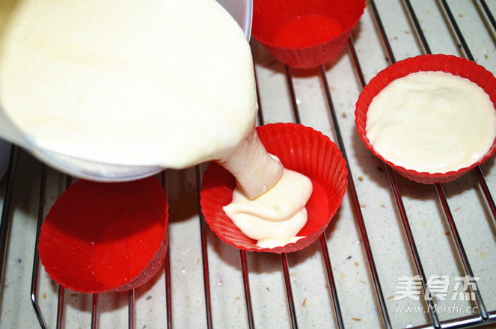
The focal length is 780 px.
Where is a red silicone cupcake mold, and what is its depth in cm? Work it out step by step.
Position in the image: (292, 158)
Endpoints: (206, 220), (342, 156)
Apparent size = sqrt((342 - 206)**2 + (220 - 156)**2) = 150 px
Physical size ~ 6.9 cm
Depth = focal length * physical size / apparent size = 780 * 6.9 / 150 = 35.9 cm
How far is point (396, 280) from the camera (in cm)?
34.3
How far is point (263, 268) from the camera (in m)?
0.36
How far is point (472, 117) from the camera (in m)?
0.35
